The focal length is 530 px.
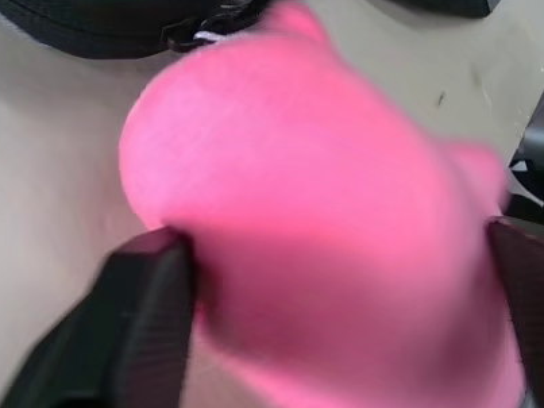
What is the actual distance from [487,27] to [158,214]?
5.77 inches

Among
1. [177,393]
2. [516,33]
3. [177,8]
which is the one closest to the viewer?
[177,393]

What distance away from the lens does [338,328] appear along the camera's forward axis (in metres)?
0.082

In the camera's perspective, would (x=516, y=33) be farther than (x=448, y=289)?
Yes

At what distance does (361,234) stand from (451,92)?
10.9 cm

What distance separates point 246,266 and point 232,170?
0.015 m

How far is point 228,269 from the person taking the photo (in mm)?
86

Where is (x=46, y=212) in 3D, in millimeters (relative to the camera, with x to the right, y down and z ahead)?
(-50, 2, 122)

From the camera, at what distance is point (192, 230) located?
0.088m

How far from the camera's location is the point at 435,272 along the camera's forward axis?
82mm

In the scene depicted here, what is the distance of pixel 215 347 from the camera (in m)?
0.091

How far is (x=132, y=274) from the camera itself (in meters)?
0.073

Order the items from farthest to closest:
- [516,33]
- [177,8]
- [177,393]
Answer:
[516,33] > [177,8] > [177,393]

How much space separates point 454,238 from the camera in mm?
85

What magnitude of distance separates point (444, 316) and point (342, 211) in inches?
0.95

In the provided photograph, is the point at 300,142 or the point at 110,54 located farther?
the point at 110,54

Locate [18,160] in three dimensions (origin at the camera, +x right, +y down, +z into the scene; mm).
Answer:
(-57, -10, 123)

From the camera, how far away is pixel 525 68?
0.599ft

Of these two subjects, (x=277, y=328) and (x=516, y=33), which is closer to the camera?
(x=277, y=328)

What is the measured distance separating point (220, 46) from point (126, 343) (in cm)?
5.2

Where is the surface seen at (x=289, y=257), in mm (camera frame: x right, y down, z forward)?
(3, 8, 83)

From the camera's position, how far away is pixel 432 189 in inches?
3.31
